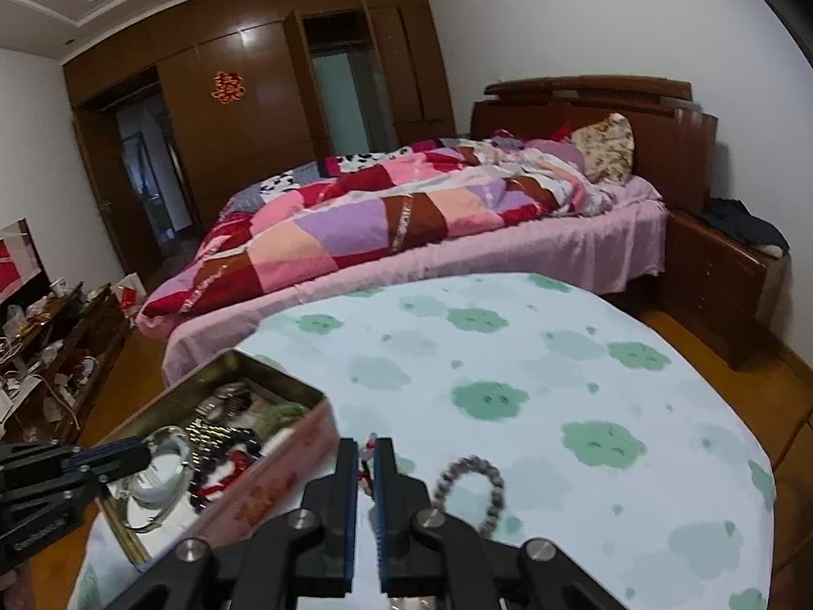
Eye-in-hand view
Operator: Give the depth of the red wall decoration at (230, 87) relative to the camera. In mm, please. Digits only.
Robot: 2388
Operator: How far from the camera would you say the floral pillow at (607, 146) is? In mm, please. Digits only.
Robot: 1138
